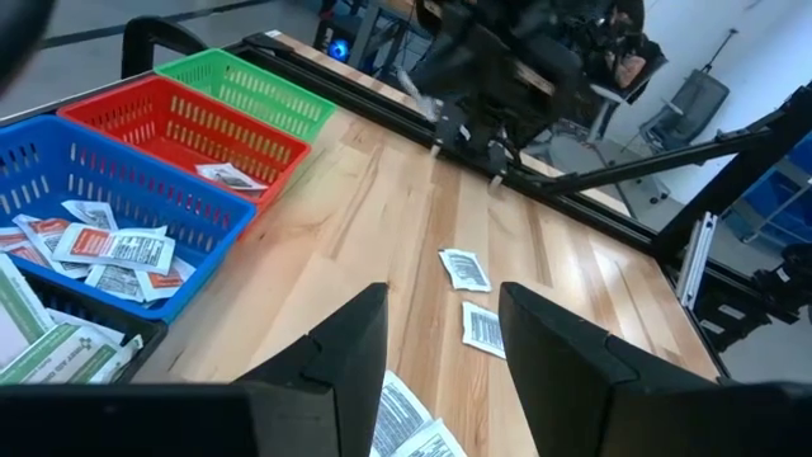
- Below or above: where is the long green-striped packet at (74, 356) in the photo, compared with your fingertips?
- Below
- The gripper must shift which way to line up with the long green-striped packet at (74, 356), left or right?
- Left
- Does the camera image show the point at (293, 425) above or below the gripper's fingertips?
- Below
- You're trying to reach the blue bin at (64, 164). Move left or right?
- Left
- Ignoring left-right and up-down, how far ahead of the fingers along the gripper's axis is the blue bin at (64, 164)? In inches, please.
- 7.3 inches
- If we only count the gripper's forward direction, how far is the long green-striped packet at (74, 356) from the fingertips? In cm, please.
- 5.9 centimeters
